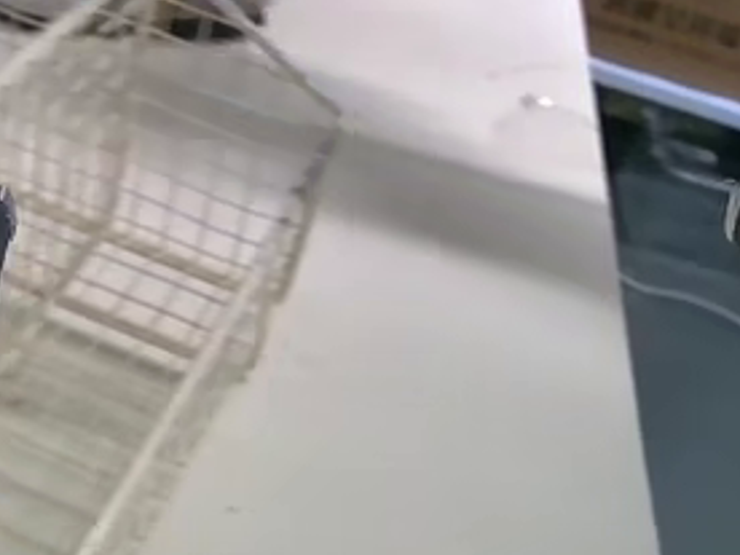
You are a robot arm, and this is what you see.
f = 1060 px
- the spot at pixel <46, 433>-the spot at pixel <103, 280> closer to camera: the spot at pixel <46, 433>
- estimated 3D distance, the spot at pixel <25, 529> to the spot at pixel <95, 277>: 100 millimeters
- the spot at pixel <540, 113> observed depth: 537 millimeters
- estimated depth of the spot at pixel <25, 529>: 290 millimeters
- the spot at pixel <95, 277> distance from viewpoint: 363 millimeters
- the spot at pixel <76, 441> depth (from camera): 317 millimeters
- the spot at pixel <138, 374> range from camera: 342 millimeters
